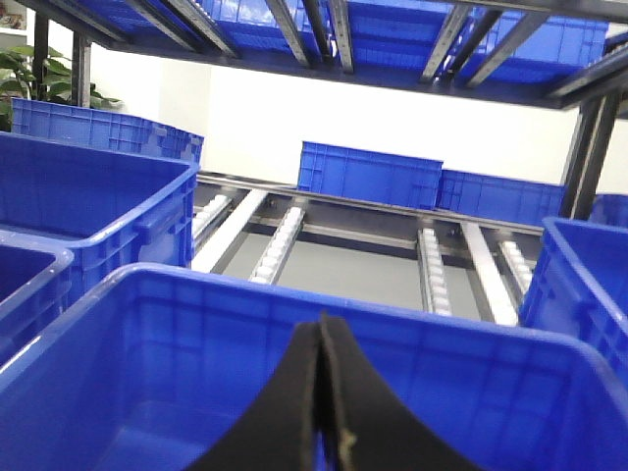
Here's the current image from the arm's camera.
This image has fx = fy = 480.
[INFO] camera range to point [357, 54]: 1.551m
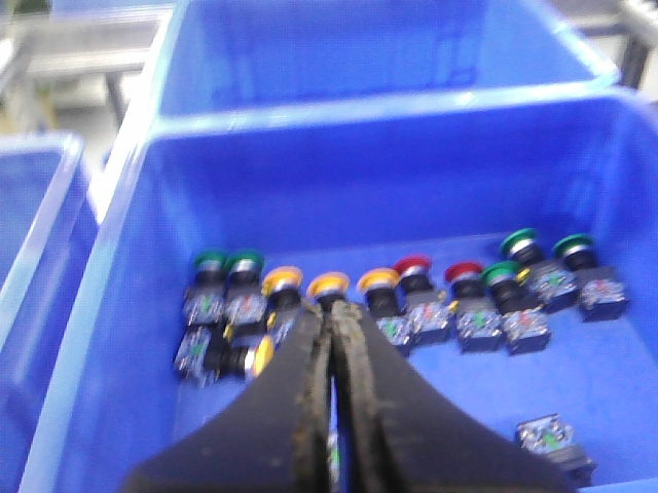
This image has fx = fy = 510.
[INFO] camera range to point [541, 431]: 0.360m
